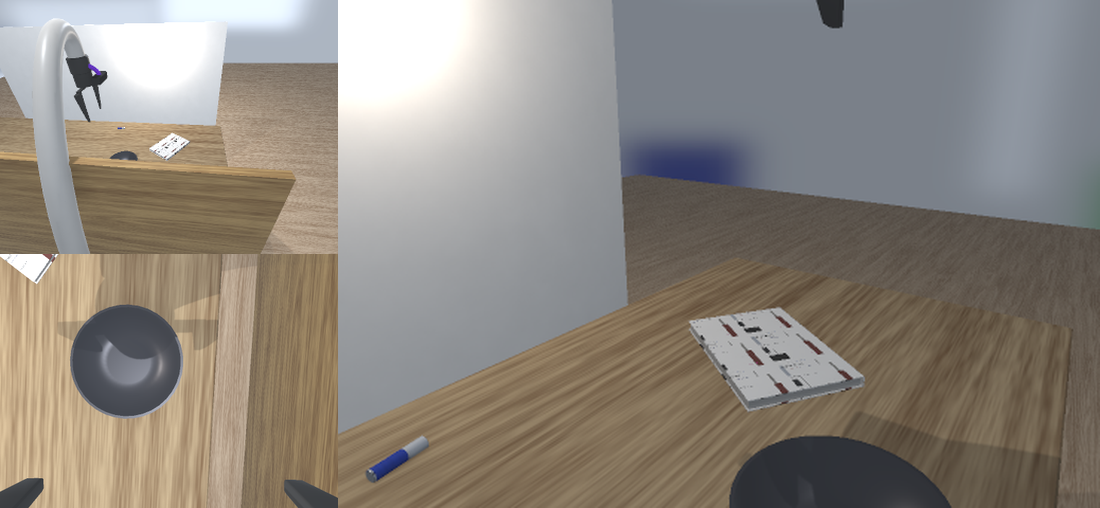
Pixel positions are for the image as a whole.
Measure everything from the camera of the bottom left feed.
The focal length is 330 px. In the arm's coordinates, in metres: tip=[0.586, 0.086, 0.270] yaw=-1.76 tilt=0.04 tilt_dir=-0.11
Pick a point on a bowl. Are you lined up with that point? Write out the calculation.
Bowl: pixel (126, 361)
Going straight down, the gripper lands at: (162, 399)
Offset right in the picture ~ -0.046 m
Offset up in the picture ~ 0.046 m
Picture right, in the arm's axes = (cos(yaw), sin(yaw)) = (cos(-1.76), sin(-1.76)) = (-0.188, -0.982)
Picture up, in the arm's axes = (-sin(yaw), cos(yaw)) = (0.982, -0.188)
Move = offset right * picture right + offset up * picture up = -0.046 * (-0.188, -0.982) + 0.046 * (0.982, -0.188) = (0.054, 0.037) m
Goal = tip + move = (0.586, 0.086) + (0.054, 0.037) = (0.640, 0.123) m
Length of the move = sqrt(0.054**2 + 0.037**2) = 0.065 m
Lined up (within 0.02 m)? 0.065 >= 0.02, so no
